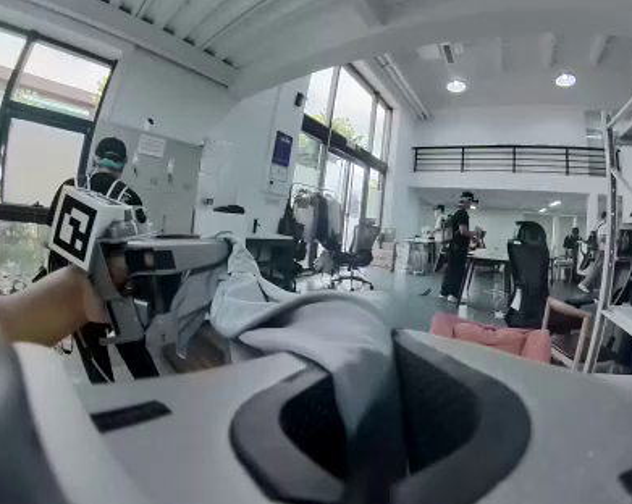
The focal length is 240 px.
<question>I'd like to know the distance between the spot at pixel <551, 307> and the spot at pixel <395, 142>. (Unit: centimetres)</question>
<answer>Approx. 601.0 cm</answer>
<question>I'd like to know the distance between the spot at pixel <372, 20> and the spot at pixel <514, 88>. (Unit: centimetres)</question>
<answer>Approx. 674.2 cm</answer>
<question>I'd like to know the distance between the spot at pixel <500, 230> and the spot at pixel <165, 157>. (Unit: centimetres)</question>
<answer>Approx. 815.3 cm</answer>
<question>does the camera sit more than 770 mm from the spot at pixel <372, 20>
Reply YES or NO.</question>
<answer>YES</answer>
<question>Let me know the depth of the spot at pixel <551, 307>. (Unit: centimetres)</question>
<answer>Approx. 97.7 cm</answer>
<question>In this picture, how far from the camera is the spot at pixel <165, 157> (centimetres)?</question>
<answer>Approx. 195.9 cm</answer>
